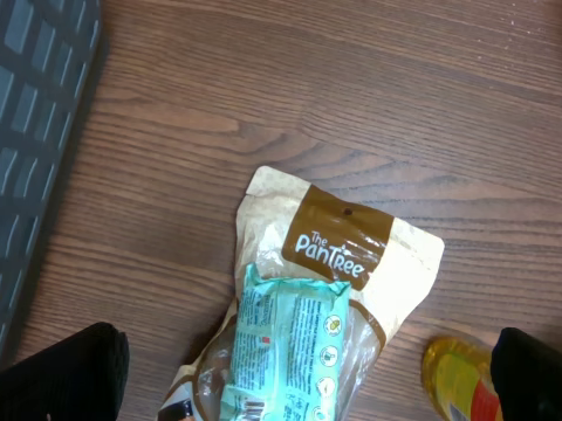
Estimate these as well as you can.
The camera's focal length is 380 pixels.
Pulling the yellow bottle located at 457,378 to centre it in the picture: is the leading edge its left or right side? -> left
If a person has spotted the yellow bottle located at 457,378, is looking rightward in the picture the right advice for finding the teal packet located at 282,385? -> no
